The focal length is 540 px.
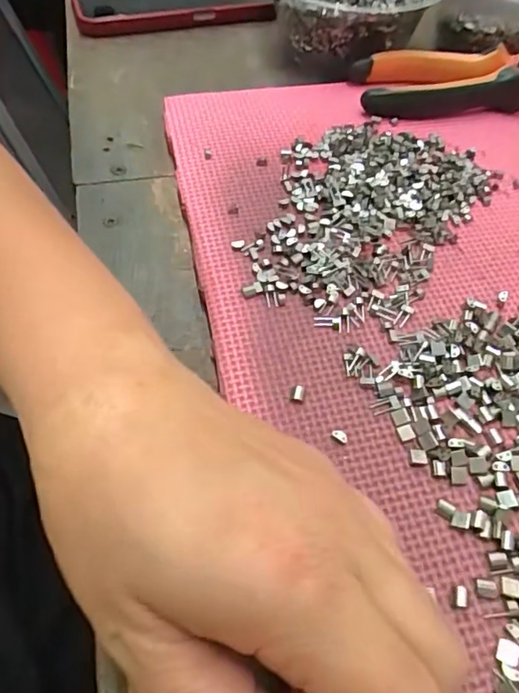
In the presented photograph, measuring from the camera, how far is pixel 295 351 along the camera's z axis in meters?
0.246

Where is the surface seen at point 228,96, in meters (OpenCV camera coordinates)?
(-0.021, -0.168, 0.354)

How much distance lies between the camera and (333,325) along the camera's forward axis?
25.4cm

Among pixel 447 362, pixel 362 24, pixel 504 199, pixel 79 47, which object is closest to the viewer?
pixel 447 362

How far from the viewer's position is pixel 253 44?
42.7 cm

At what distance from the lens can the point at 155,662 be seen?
0.398 ft

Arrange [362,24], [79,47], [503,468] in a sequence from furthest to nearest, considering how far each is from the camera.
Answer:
[79,47]
[362,24]
[503,468]

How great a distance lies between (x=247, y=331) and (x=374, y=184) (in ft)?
0.410

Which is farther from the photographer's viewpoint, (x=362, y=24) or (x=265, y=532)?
(x=362, y=24)

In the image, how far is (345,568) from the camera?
0.121m

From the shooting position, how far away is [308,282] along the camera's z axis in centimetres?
26.4

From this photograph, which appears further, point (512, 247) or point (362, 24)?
point (362, 24)

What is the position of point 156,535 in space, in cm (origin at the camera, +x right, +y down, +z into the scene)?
(-2.3, 4.2, 12.1)

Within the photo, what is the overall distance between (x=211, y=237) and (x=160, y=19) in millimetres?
251

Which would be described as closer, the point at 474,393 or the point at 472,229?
the point at 474,393

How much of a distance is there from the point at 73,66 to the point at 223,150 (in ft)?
0.527

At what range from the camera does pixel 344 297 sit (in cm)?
26.2

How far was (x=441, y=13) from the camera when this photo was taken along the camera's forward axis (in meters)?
0.403

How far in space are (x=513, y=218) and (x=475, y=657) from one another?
0.744 feet

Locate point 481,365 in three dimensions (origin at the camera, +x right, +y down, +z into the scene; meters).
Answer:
(0.100, 0.008, 0.244)

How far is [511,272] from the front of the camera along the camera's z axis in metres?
0.282

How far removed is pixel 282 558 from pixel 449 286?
0.645 feet

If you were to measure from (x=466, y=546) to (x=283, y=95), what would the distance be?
0.978 ft
